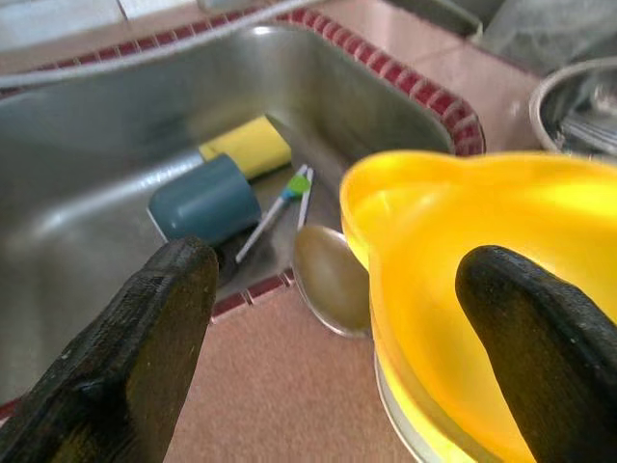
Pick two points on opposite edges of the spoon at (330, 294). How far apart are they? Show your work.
Actual span: about 4.4 cm
Edges: (329, 229), (332, 330)
Span in the image = sqrt((332 - 329)^2 + (330 - 229)^2) = 101 px
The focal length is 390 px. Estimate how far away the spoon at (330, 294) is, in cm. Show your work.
Distance = focal length * actual span / span in the image = 390 * 4.4 / 101 = 17.0 cm
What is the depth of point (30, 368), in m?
0.317
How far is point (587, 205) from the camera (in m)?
0.136
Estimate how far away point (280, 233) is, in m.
0.411
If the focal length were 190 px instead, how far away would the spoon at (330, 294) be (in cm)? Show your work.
Distance = focal length * actual span / span in the image = 190 * 4.4 / 101 = 8.3 cm
